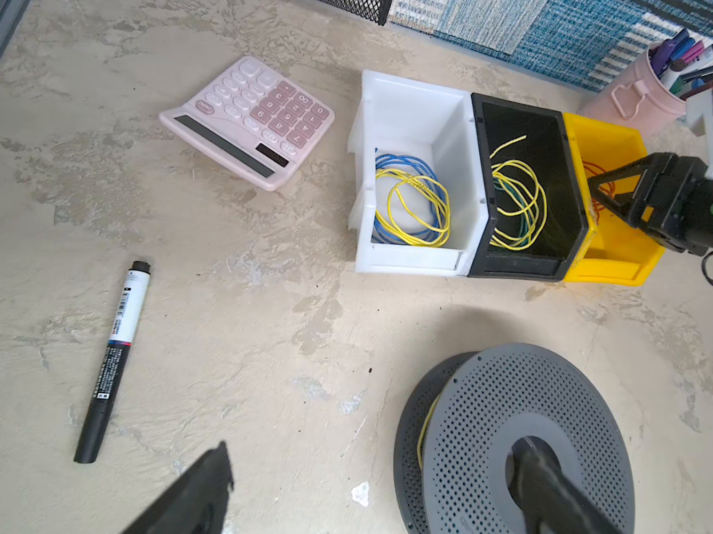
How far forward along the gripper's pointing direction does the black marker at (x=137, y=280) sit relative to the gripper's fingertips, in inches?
8.1 inches.

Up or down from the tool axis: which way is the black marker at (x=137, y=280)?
Down.

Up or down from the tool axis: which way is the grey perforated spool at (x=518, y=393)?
Down.

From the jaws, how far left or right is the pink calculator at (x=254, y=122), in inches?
Left by 4.6 inches.

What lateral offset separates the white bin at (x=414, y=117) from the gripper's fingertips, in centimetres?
Right by 4.9 centimetres.

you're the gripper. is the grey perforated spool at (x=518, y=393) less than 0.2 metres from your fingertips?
Nope.

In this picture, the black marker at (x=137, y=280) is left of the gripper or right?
Left.

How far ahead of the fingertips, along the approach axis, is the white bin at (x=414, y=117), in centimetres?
36.0 centimetres.

